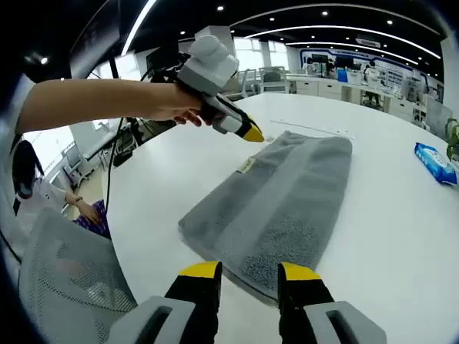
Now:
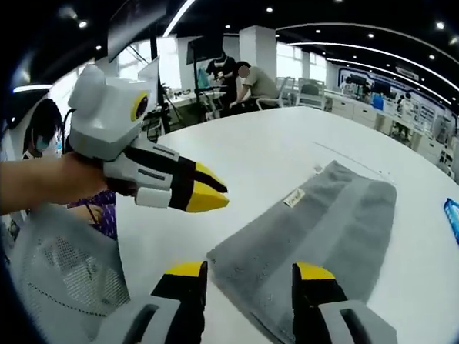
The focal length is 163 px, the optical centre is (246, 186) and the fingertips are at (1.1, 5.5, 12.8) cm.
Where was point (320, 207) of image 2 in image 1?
[271, 168]
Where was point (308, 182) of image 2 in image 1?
[261, 152]
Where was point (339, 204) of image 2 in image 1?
[289, 162]
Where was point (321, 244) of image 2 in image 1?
[273, 196]
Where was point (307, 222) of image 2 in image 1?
[258, 182]
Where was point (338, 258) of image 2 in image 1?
[291, 205]
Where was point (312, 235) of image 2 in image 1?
[263, 190]
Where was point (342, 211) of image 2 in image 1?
[292, 167]
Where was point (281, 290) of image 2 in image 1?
[239, 237]
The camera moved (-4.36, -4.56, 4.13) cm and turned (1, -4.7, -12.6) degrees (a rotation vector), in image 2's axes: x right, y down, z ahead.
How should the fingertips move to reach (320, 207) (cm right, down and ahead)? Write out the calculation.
Match in image 1: (271, 168)
Lens distortion: too large to triangulate
Estimated depth ≈ 22.9 cm
Right of the camera ≈ 11.4 cm
Down from the camera ≈ 3.2 cm
Offset = (right, down, depth) − fingertips = (11.4, 3.2, 22.9) − (1.1, 5.5, 12.8) = (10.3, -2.3, 10.1) cm
If I closed now, would that point be between the fingertips? no
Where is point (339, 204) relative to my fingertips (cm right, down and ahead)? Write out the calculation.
Match in image 1: (289, 162)
Lens distortion: too large to triangulate
Estimated depth ≈ 22.9 cm
Right of the camera ≈ 14.9 cm
Down from the camera ≈ 2.8 cm
Offset = (right, down, depth) − fingertips = (14.9, 2.8, 22.9) − (1.1, 5.5, 12.8) = (13.8, -2.7, 10.1) cm
If I closed now, would that point be between the fingertips? no
